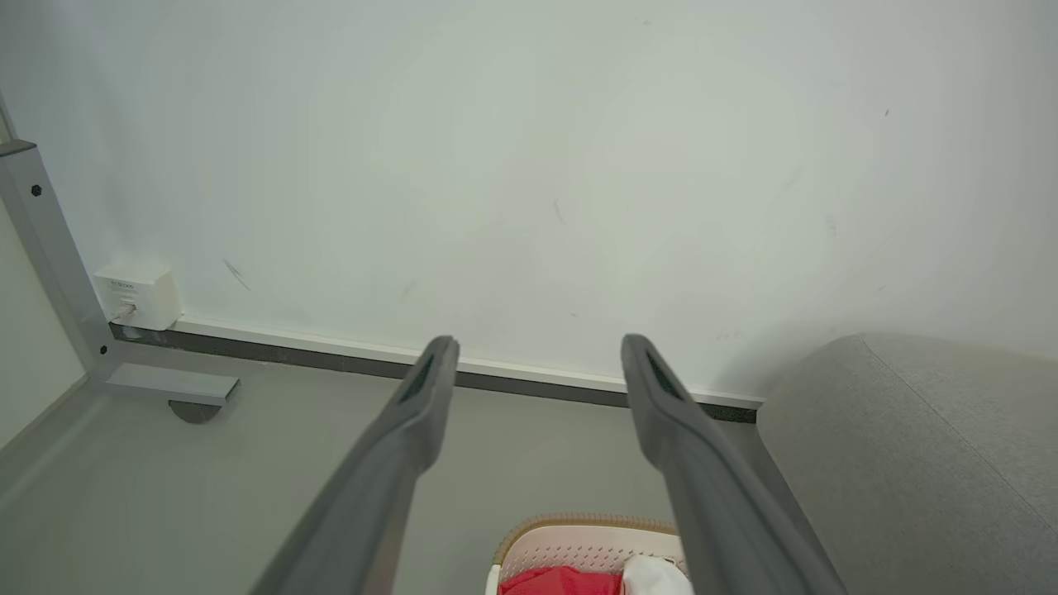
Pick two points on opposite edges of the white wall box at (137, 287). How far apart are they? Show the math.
Physical span ≈ 10.4 cm
Edges: (136, 262), (139, 328)
Apparent span = √((139 − 136)² + (328 − 262)²) = 66 px
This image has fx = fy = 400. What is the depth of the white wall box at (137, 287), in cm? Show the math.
Distance from the camera = focal length × physical span ÷ apparent span = 400 × 10.4 ÷ 66 = 63.0 cm
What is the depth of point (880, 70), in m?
0.50
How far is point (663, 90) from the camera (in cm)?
50.6
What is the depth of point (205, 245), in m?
0.60
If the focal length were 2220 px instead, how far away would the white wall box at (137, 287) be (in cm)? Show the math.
Distance from the camera = focal length × physical span ÷ apparent span = 2220 × 10.4 ÷ 66 = 349.8 cm
